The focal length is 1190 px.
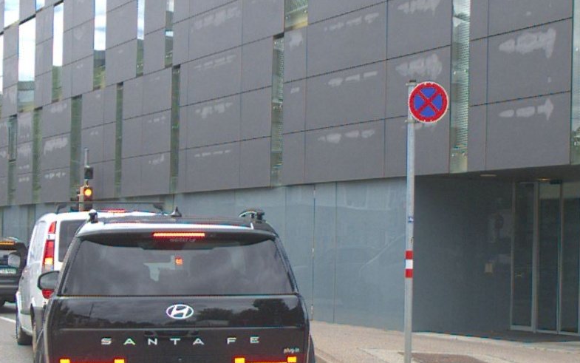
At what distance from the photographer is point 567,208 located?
22.7 m

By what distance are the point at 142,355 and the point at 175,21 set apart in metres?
25.1

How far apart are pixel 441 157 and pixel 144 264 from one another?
12.8 m

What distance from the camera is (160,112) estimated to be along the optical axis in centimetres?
3242

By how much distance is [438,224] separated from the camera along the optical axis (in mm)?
22672

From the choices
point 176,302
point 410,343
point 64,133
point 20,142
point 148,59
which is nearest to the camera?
point 176,302

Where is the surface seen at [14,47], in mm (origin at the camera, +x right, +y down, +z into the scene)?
(-10329, -4779, 44502)

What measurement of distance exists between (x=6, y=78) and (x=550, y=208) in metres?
26.4

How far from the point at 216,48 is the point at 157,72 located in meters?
3.64

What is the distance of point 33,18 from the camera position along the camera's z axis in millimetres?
43199

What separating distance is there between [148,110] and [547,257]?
13.3m

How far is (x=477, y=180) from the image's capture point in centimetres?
2316

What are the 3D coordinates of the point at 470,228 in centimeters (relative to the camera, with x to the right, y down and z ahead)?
(344, 86, 2303)

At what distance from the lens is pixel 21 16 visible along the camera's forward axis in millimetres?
43483

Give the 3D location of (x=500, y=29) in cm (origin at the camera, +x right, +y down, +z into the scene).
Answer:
(348, -239, 2010)

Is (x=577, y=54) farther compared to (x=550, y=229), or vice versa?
(x=550, y=229)

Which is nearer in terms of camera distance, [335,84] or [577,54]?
[577,54]

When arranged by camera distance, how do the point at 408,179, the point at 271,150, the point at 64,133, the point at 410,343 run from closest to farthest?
the point at 410,343
the point at 408,179
the point at 271,150
the point at 64,133

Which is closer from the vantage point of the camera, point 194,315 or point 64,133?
point 194,315

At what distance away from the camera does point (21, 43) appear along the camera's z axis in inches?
1733

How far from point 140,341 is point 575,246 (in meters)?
18.3

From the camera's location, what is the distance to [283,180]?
2614 cm

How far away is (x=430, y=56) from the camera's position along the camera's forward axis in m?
21.7
